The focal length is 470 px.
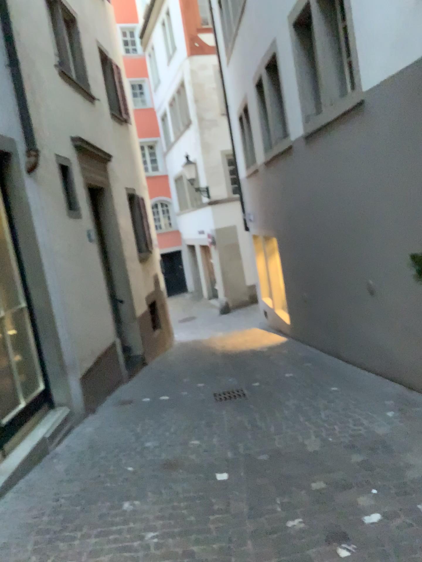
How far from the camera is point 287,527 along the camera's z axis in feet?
8.20

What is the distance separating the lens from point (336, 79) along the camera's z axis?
15.8ft

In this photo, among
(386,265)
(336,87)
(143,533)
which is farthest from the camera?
(336,87)

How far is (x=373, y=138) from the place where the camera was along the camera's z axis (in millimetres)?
4301

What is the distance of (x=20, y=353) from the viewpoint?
4.42 metres

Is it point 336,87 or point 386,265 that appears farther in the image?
point 336,87

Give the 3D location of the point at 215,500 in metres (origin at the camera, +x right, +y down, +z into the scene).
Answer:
(0.03, 1.40, 2.93)

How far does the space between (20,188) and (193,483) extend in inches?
125

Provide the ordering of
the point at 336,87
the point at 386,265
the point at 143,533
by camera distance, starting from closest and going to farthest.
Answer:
the point at 143,533 < the point at 386,265 < the point at 336,87

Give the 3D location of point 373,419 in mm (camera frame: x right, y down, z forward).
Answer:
(1331, 1176, 3846)

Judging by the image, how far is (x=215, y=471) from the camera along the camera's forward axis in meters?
3.36

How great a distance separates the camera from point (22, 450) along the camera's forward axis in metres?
4.03

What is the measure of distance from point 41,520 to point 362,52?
4458 mm

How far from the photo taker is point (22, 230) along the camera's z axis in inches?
184

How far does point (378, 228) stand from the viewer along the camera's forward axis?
4.52 m

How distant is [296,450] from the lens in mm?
3510

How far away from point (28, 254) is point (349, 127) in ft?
11.3

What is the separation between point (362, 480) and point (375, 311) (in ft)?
7.66

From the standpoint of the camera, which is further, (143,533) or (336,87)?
(336,87)

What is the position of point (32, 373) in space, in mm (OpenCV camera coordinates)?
(-1747, 972, 4668)

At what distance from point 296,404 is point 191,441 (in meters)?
1.16

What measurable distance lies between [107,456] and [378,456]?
7.04 ft
